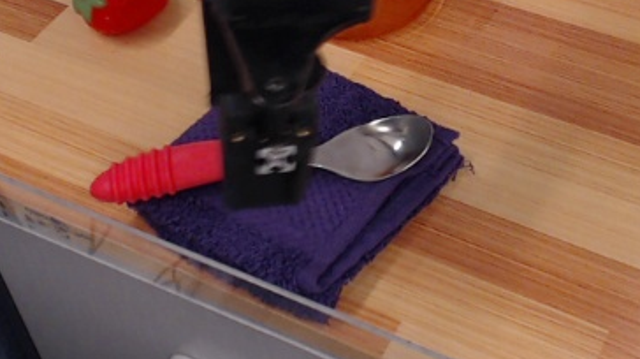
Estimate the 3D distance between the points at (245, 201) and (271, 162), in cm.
3.9
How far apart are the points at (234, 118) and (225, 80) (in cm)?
8.2
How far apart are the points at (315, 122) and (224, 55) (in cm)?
7.7
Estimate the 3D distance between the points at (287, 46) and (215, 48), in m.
0.074
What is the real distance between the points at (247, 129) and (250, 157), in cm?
1.2
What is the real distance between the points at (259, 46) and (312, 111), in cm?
2.5
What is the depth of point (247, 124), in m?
0.317
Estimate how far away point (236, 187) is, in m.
0.337
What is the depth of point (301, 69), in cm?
31.0
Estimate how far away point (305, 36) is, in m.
0.322
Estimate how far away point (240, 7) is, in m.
0.323
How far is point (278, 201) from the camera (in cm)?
35.5
